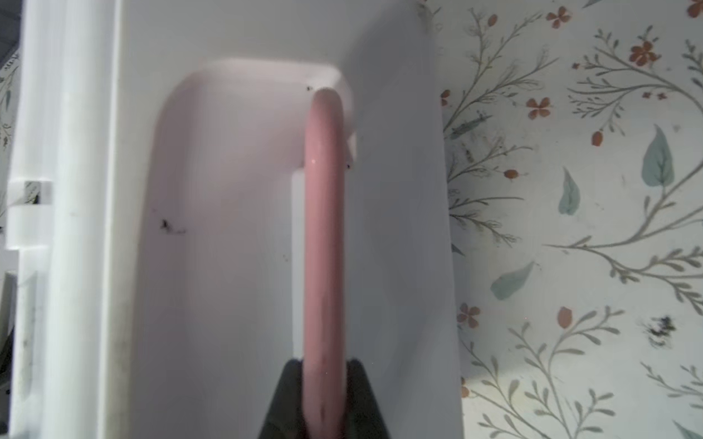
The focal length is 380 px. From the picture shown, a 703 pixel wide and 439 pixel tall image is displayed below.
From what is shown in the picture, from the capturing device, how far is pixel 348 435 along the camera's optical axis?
7.4 centimetres

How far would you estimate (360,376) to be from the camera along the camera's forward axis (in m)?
0.090

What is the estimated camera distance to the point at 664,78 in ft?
0.701

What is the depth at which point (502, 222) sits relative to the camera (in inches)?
9.89

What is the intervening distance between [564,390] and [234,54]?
253 millimetres

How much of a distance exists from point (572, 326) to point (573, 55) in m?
0.153

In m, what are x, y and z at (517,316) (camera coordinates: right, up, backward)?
(0.102, -0.054, -0.250)

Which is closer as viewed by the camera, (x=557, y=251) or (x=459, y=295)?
(x=557, y=251)

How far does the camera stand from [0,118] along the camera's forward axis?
1.758 ft

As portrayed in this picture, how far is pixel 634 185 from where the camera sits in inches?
8.76

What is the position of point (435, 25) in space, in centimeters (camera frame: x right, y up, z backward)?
(6.1, 13.3, -26.3)

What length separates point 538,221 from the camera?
0.243m

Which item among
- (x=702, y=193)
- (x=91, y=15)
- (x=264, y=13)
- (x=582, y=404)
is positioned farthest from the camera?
(x=582, y=404)

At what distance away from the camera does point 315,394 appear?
7.6 cm

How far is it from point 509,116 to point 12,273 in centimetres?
34.6

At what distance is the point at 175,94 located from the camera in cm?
7.8

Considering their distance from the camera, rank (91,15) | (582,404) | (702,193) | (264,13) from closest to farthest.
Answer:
(91,15) → (264,13) → (702,193) → (582,404)

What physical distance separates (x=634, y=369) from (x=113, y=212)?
265 millimetres

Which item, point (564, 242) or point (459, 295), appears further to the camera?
point (459, 295)

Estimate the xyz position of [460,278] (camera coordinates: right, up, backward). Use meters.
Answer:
(0.072, -0.035, -0.263)

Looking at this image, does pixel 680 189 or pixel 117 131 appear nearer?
pixel 117 131

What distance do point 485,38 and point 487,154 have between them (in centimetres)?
7.5

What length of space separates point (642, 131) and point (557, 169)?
4.6 centimetres
